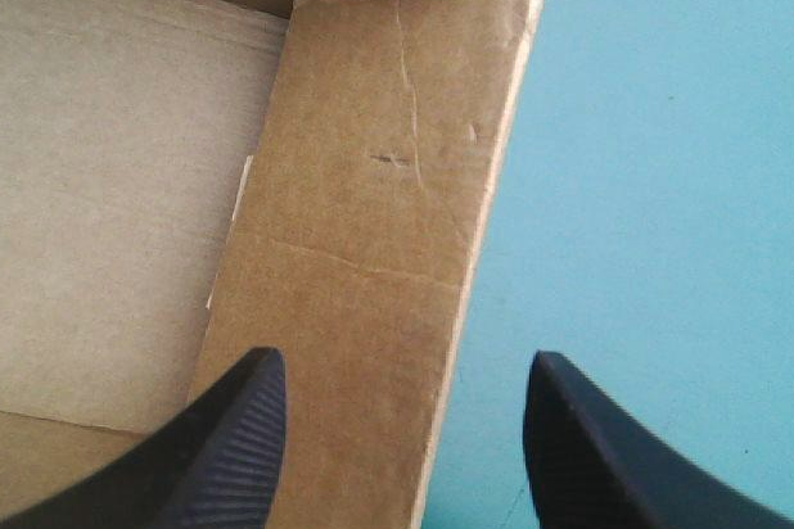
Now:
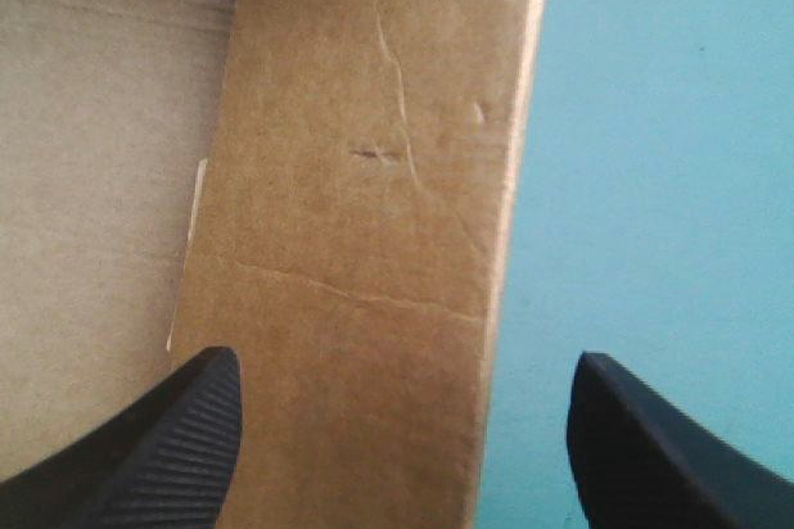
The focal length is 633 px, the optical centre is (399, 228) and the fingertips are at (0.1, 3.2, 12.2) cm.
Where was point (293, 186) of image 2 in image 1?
[322, 181]
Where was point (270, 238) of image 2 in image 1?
[300, 221]
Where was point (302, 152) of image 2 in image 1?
[332, 154]
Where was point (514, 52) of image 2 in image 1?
[503, 88]
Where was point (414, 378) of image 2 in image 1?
[404, 329]
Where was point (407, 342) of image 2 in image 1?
[401, 303]
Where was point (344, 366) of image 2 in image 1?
[351, 321]
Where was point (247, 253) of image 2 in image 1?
[280, 232]
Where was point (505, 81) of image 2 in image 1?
[494, 109]
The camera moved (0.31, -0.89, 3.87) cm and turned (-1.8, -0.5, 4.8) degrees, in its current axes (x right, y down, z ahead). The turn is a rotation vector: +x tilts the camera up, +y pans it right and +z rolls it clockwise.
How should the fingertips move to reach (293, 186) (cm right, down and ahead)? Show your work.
Match in image 1: (322, 181)
Lens distortion: small
With the camera's turn undone = (322, 181) rotated by (1.8, 0.5, -4.8) degrees = (323, 167)
Parallax in x = 323 - 293 = 30 px
Pixels from centre = 323 - 399 = -76 px
Depth = (focal length * move right - pixels from centre * move ahead) / parallax = (633 * 0.31 - (-76) * 3.87) / 30 = (196.23 - (-294.12)) / 30 = 490.35 / 30 = 16.3 cm
Right of the camera = (x - centre x) * depth / focal length = (293 - 399) * 16.3 / 633 = -2.7 cm
Down from the camera = (y - centre y) * depth / focal length = (186 - 228) * 16.3 / 633 = -1.1 cm
Offset = (right, down, depth) - fingertips = (-2.7, -1.1, 16.3) - (0.1, 3.2, 12.2) = (-2.8, -4.3, 4.1) cm
Between the fingers? no
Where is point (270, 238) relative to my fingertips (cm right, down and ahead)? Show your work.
Match in image 1: (300, 221)
Lens distortion: small
With the camera's turn undone = (300, 221) rotated by (1.8, 0.5, -4.8) degrees = (305, 209)
Parallax in x = 305 - 270 = 35 px
Pixels from centre = 305 - 399 = -94 px
Depth = (focal length * move right - pixels from centre * move ahead) / parallax = (633 * 0.31 - (-94) * 3.87) / 35 = (196.23 - (-363.78)) / 35 = 560.01 / 35 = 16.0 cm
Right of the camera = (x - centre x) * depth / focal length = (270 - 399) * 16.0 / 633 = -3.3 cm
Down from the camera = (y - centre y) * depth / focal length = (238 - 228) * 16.0 / 633 = 0.3 cm
Offset = (right, down, depth) - fingertips = (-3.3, 0.3, 16.0) - (0.1, 3.2, 12.2) = (-3.4, -2.9, 3.8) cm
Between the fingers? no
